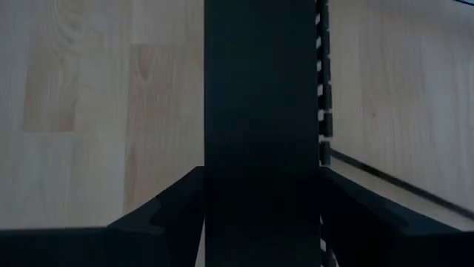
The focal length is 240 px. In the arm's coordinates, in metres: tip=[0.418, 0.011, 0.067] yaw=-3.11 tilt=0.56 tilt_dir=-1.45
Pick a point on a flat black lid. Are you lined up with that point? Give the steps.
Flat black lid: pixel (259, 111)
Spot straight below the gripper: (263, 175)
Error right in the image ≈ -0.001 m
Error up in the image ≈ 0.027 m
Image right, in the arm's axes = (cos(yaw), sin(yaw)) = (cos(-3.11), sin(-3.11)) = (-1.000, -0.032)
Image up, in the arm's axes = (-sin(yaw), cos(yaw)) = (0.032, -1.000)
Move = error right · image right + error up · image up = -0.001 · (-1.000, -0.032) + 0.027 · (0.032, -1.000) = (0.002, -0.027) m
New position = tip + move = (0.418, 0.011) + (0.002, -0.027) = (0.420, -0.016) m
Length of the move = √(0.002² + (-0.027)²) = 0.027 m
Lined up (within 0.02 m)? 0.027 ≥ 0.02, so no
